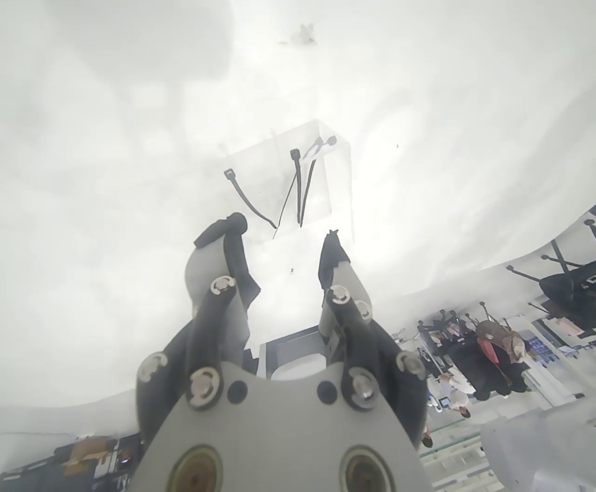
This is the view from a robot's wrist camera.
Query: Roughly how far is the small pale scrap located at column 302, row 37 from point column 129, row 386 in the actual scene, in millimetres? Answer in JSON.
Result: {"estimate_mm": 560}
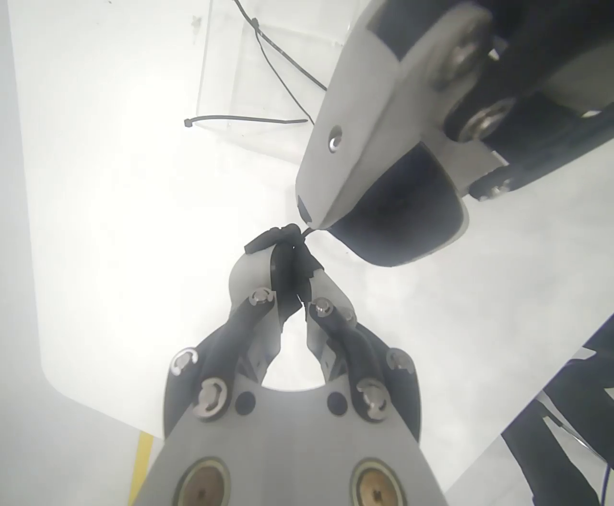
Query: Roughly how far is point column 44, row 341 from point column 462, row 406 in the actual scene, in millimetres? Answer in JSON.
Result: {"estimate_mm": 580}
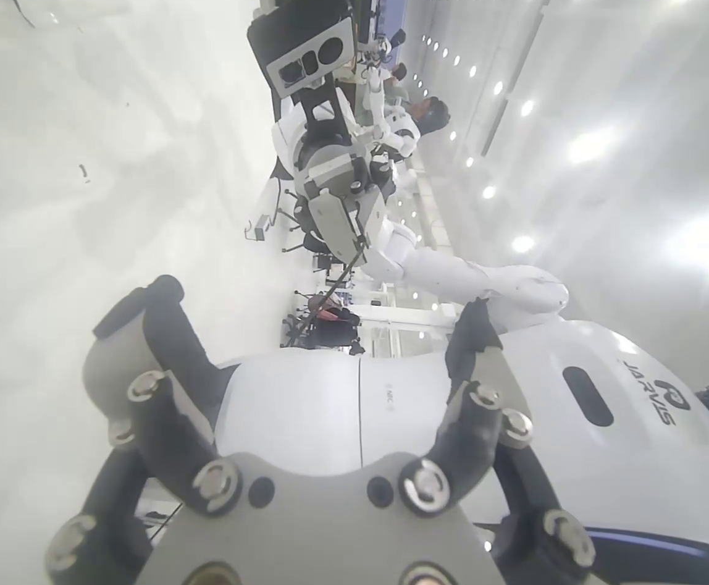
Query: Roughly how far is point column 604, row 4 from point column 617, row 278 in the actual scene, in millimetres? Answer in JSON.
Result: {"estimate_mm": 3423}
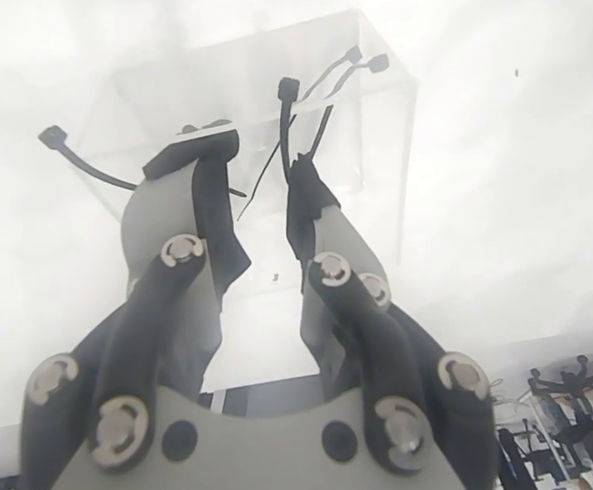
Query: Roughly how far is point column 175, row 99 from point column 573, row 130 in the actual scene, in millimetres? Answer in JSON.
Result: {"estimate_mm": 179}
